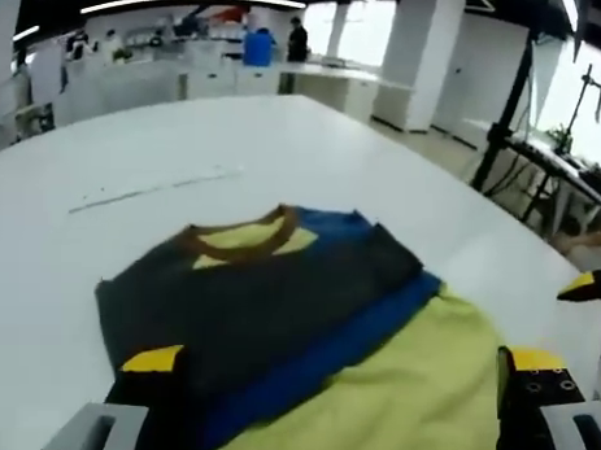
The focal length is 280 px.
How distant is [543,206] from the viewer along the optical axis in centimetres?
142.9

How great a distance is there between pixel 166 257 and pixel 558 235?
1864 mm

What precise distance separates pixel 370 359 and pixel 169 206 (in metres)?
0.30

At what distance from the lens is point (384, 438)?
0.14m

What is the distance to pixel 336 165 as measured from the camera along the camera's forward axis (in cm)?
49.6

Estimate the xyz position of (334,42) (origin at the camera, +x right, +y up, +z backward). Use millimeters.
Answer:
(578, 3986, -5019)

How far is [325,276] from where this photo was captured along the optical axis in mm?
257

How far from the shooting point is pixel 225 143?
52.9 cm

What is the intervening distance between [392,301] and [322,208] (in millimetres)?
177

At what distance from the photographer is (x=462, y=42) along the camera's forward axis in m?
3.29

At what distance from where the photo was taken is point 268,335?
0.20 meters

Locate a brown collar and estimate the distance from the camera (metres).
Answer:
(240, 241), 0.291 metres

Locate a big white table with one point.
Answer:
[20,267]

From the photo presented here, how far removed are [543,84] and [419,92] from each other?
200.7 cm

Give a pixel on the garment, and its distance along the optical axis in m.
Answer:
(344, 410), 0.159 m

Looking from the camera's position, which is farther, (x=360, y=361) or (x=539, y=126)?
(x=539, y=126)

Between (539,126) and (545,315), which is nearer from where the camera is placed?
(545,315)

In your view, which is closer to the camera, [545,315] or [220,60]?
[545,315]

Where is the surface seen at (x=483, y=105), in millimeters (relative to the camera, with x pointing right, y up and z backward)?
(2832, 1978, -3393)

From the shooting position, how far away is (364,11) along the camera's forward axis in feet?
13.82
